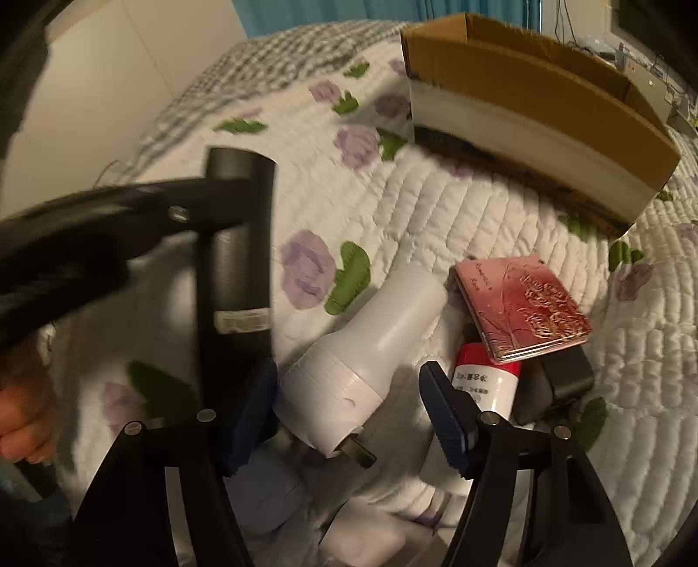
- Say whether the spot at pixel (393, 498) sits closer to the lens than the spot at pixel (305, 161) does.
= yes
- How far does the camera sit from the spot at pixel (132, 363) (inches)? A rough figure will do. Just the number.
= 4
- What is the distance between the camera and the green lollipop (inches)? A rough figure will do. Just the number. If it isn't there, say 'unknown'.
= unknown
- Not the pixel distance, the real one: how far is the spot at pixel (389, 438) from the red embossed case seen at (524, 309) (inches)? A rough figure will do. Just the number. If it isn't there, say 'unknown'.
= 4
